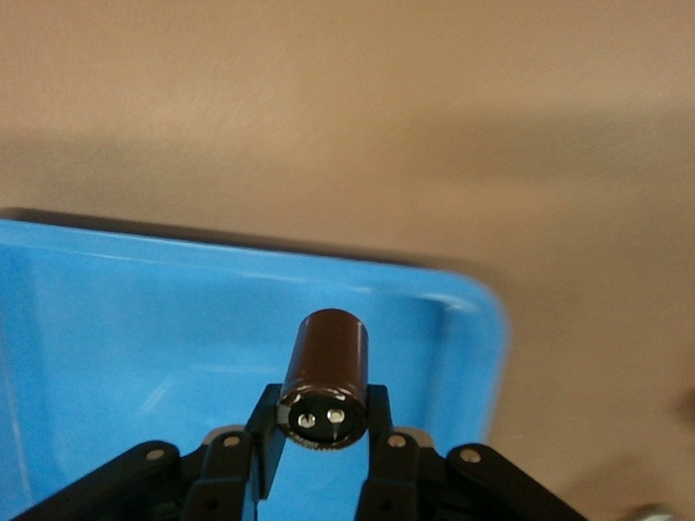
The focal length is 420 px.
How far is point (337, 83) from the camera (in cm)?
20.7
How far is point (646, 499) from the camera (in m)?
0.27
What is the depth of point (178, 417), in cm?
27.6
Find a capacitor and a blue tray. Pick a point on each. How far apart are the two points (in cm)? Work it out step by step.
Capacitor: at (321, 404), depth ≈ 13.4 cm
Blue tray: at (138, 339), depth ≈ 26.0 cm
Difference across the image ≈ 12.3 cm
Depth difference = 26.0 − 13.4 = 12.6 cm
Total distance = √(difference across the image² + depth difference²) = √(12.3² + 12.6²) = 17.6 cm
